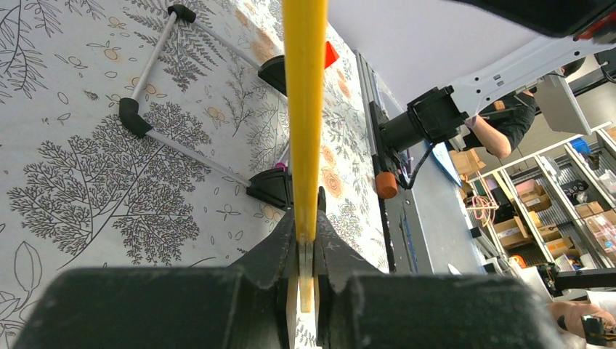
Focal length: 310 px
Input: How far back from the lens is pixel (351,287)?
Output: 3.3cm.
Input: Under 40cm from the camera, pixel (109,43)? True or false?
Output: True.
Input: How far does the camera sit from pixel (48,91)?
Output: 16.3cm.
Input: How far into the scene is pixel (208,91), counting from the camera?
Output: 26.5cm.
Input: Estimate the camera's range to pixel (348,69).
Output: 64.9cm.
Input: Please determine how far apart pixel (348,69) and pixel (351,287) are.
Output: 66.5cm.
